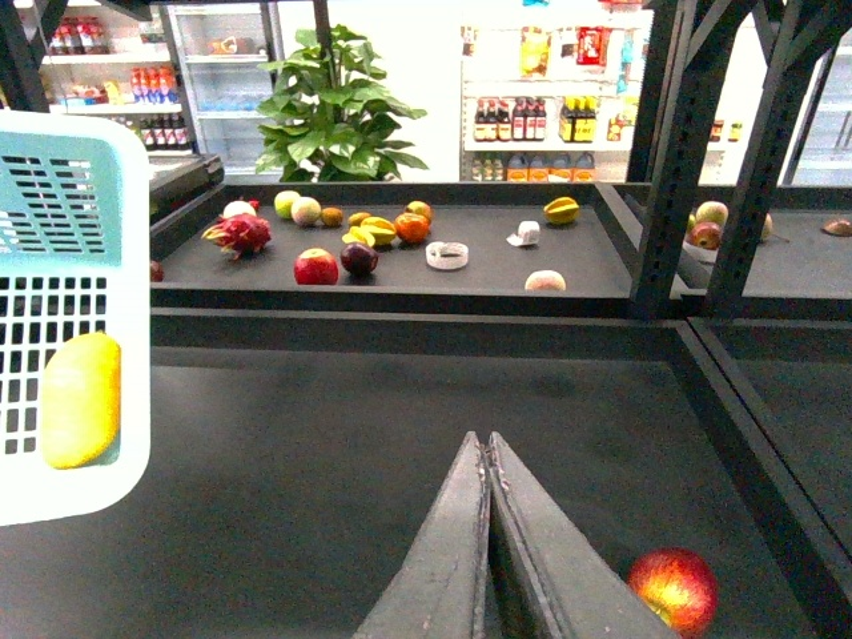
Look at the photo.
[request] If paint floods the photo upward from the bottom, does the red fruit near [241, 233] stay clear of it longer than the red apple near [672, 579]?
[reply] yes
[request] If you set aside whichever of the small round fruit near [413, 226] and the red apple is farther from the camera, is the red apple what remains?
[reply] yes
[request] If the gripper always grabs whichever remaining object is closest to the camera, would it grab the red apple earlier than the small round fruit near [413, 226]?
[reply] yes
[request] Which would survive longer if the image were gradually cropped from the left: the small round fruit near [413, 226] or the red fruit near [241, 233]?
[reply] the small round fruit
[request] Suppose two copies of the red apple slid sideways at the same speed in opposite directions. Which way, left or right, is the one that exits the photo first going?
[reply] right
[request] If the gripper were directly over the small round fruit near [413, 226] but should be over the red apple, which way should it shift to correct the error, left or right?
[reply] right
